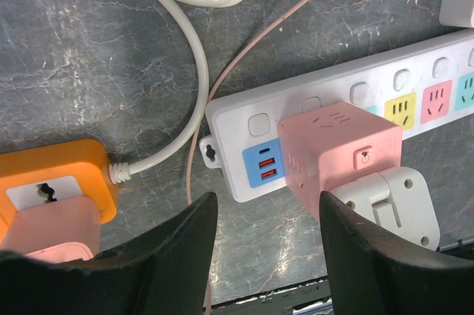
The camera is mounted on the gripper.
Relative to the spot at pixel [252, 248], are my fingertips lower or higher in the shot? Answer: Higher.
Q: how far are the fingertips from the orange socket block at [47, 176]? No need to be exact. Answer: Approx. 5 in.
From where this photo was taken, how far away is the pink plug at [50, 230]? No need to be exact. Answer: Approx. 6 in.
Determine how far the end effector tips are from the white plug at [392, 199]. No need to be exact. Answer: Approx. 3 in.
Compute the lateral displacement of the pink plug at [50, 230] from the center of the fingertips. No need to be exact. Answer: Left: 5 in.
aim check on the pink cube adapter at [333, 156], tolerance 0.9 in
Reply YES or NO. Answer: NO.
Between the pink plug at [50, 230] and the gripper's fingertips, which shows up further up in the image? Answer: The gripper's fingertips.
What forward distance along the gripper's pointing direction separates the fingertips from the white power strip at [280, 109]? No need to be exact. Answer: Approx. 3 in.
